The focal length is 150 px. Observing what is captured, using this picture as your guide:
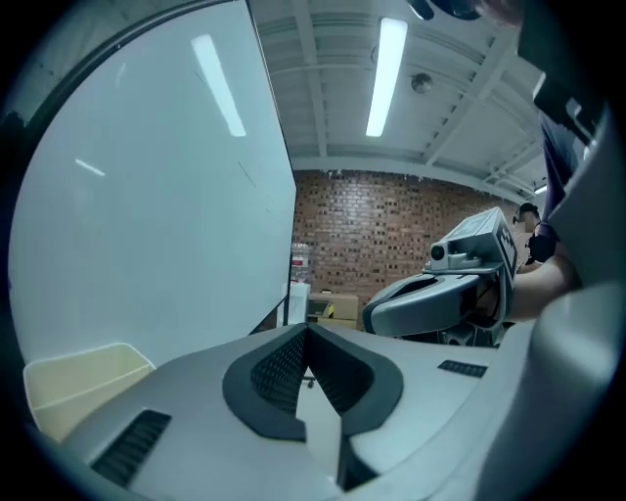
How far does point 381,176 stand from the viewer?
1.931 m

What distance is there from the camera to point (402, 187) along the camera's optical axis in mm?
1882

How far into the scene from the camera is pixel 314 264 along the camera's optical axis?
188.3 centimetres

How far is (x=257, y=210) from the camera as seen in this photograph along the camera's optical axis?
461mm

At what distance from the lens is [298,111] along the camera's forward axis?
1458 millimetres

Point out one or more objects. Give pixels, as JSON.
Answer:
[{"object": "dustpan", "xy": [73, 378]}]

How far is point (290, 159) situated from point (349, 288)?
2.089 meters

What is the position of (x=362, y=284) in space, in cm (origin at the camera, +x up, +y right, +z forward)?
(-48.2, 66.8, 179.1)

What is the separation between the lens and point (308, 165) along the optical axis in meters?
2.066

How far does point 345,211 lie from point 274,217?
1465 millimetres

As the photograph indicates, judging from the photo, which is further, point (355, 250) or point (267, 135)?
point (355, 250)

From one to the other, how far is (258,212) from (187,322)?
0.373 metres

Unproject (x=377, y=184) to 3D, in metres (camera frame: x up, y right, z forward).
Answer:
(0.890, 0.963, 1.925)

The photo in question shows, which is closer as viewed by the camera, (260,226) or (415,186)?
(260,226)

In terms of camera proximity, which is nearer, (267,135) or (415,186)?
(267,135)

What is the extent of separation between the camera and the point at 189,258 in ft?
0.649

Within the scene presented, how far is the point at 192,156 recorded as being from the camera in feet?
0.561

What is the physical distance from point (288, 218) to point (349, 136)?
70.56 inches
